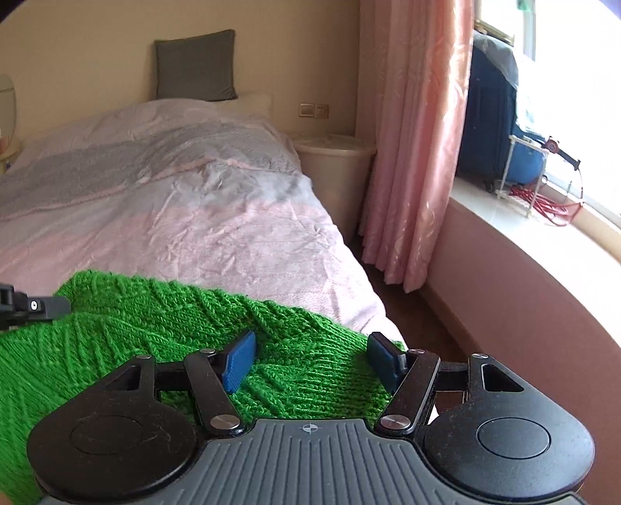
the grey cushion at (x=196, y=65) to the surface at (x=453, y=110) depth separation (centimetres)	25.9
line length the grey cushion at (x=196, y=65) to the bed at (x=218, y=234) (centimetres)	108.6
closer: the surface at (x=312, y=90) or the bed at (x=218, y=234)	bed at (x=218, y=234)
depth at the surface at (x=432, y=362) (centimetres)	8.5
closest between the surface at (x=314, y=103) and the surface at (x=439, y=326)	surface at (x=439, y=326)
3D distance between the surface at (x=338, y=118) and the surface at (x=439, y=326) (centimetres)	116.9
